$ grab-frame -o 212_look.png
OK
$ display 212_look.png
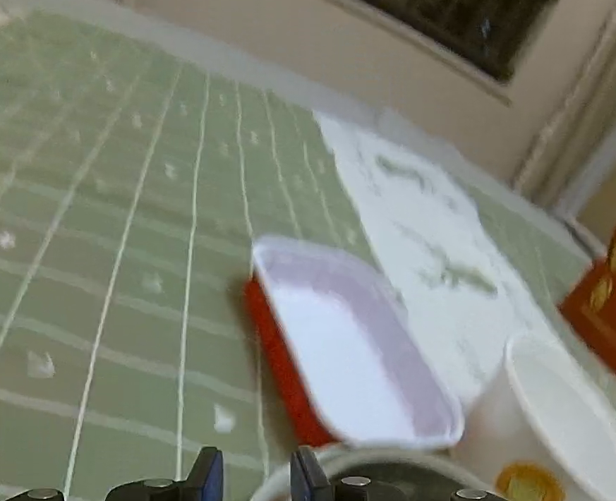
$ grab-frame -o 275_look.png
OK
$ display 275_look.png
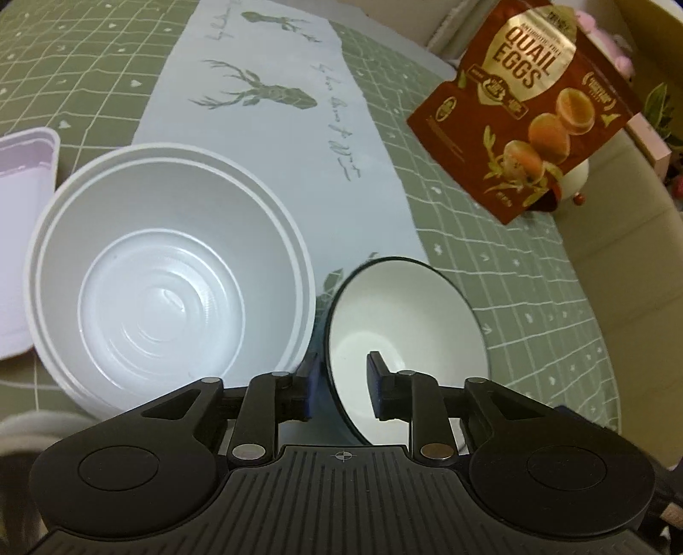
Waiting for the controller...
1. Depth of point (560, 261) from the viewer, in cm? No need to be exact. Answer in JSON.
{"result_cm": 56}
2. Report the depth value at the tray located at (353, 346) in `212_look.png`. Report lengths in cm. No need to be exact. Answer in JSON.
{"result_cm": 37}
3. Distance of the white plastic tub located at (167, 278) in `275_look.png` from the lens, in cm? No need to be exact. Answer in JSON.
{"result_cm": 17}
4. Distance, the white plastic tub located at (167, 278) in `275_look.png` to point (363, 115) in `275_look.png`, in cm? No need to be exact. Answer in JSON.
{"result_cm": 34}
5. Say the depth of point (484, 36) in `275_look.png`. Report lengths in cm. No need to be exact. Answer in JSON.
{"result_cm": 34}
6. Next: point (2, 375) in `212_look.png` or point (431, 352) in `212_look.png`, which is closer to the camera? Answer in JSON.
{"result": "point (2, 375) in `212_look.png`"}
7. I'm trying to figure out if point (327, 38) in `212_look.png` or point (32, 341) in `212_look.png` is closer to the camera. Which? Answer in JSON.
{"result": "point (32, 341) in `212_look.png`"}
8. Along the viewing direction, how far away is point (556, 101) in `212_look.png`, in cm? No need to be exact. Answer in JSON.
{"result_cm": 202}
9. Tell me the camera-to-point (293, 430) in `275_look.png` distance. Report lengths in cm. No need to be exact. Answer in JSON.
{"result_cm": 18}
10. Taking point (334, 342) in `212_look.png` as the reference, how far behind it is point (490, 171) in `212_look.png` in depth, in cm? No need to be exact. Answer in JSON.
{"result_cm": 184}
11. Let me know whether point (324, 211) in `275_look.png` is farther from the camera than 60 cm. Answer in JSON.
{"result": false}
